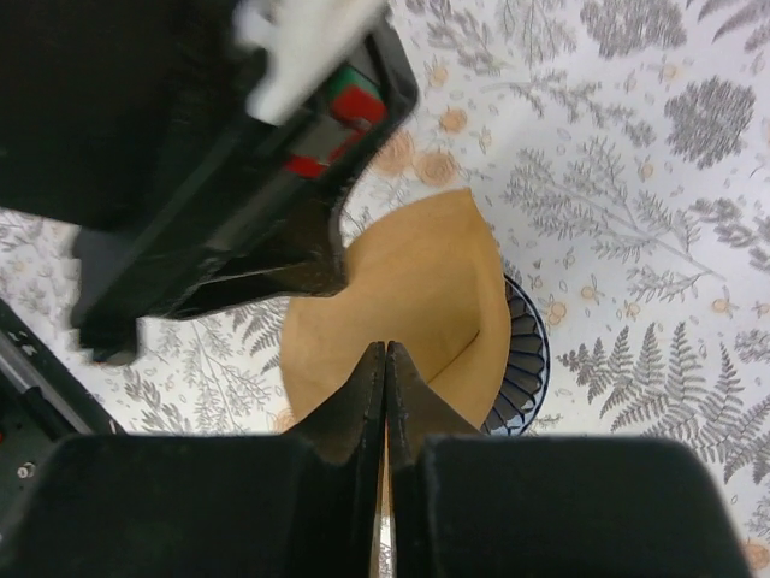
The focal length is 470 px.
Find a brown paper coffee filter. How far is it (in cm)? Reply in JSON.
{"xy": [426, 289], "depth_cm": 19.1}
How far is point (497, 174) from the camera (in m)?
0.357
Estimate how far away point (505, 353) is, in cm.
18.4
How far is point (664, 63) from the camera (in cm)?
33.5
